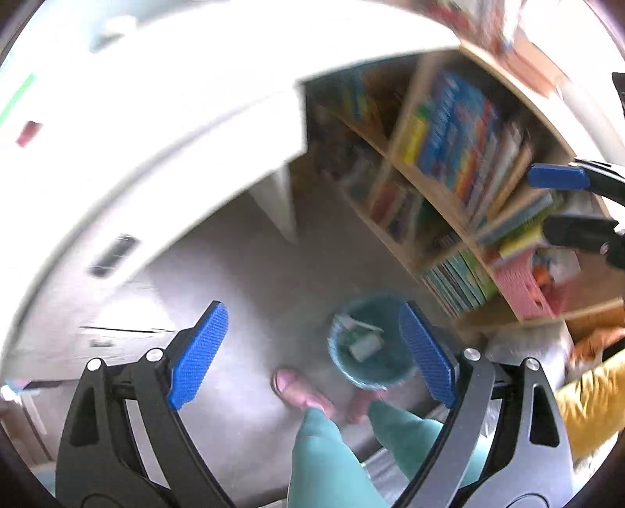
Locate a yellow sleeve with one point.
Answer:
(594, 399)

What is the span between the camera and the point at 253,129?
0.22m

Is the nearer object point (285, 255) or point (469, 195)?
point (469, 195)

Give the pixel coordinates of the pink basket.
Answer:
[524, 285]

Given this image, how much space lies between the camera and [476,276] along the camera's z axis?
58.8cm

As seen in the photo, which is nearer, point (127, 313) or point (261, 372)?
point (127, 313)

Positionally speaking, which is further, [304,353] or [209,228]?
[209,228]

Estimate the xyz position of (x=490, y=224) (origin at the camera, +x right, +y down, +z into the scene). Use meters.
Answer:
(0.371, -0.046, 0.400)

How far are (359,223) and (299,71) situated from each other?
2.515 ft

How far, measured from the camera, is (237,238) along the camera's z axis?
33.70 inches

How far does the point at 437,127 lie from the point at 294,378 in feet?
2.66

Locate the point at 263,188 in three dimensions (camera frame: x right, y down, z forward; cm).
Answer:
(-13.0, -15.5, 62.0)

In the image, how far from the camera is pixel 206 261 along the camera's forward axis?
828mm

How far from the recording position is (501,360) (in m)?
0.47

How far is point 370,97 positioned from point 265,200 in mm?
422

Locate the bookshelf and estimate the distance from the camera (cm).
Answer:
[449, 184], 51.9 cm

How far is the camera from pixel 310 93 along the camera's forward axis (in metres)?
0.61

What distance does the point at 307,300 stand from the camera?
2.613 ft

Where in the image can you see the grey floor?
(242, 281)

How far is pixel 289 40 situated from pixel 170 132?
140 mm

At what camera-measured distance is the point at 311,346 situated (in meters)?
0.75
